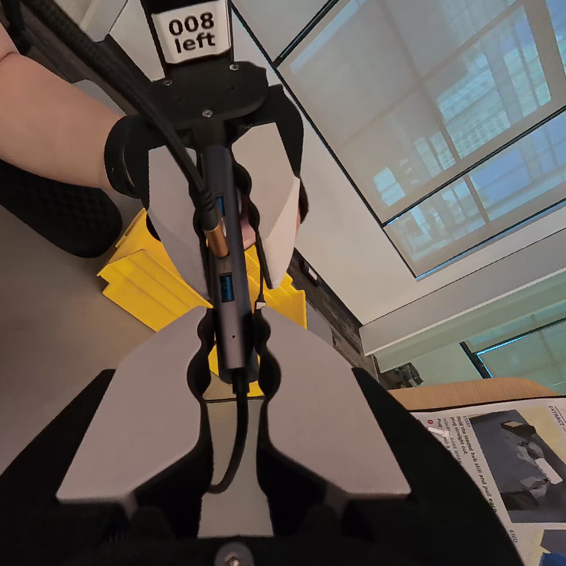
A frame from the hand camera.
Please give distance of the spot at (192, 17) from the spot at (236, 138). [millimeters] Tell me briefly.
distance from the spot at (192, 17) to the spot at (236, 138) is roughly 65 mm
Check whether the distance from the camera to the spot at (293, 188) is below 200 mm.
yes
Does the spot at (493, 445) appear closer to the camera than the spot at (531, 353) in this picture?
yes
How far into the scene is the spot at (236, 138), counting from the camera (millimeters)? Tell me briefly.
The distance between the lens and the spot at (236, 138) is 187 mm.
